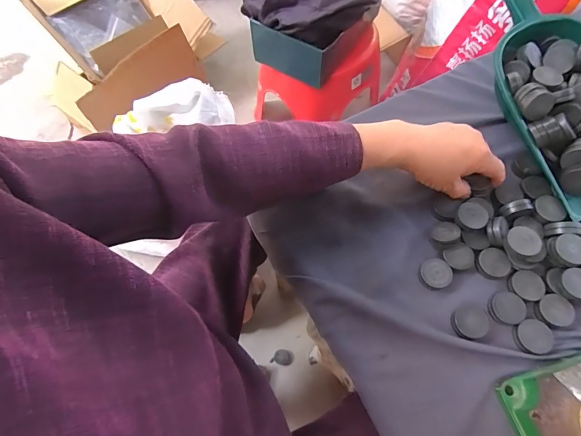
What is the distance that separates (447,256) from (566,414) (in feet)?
0.54

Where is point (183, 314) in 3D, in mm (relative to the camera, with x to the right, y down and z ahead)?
(-81, 73, 269)

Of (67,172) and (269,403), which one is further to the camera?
(269,403)

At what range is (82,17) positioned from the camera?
1.00 m

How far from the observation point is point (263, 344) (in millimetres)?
837

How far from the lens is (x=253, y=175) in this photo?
33.7 centimetres

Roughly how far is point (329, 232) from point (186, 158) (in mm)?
183

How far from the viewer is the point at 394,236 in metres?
0.41

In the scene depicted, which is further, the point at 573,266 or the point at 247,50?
the point at 247,50

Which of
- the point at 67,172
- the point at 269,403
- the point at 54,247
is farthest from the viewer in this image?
the point at 269,403

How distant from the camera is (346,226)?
414mm

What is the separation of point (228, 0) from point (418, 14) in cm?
73.5

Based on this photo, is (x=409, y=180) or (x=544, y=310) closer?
(x=544, y=310)

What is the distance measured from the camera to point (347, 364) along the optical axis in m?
0.35

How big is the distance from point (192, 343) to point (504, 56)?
1.582ft

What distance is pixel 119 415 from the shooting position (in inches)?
8.01

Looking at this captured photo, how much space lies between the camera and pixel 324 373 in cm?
79.9

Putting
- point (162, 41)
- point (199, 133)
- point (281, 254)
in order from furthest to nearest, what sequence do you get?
point (162, 41)
point (281, 254)
point (199, 133)

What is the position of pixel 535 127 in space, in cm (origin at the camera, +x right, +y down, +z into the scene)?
(28.1, -10.3, 40.5)

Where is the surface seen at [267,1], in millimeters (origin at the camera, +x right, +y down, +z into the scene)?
(-47, -442, 725)

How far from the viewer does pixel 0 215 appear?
19.5cm

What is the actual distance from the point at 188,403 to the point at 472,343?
27.6 cm

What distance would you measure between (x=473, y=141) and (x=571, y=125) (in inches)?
5.89
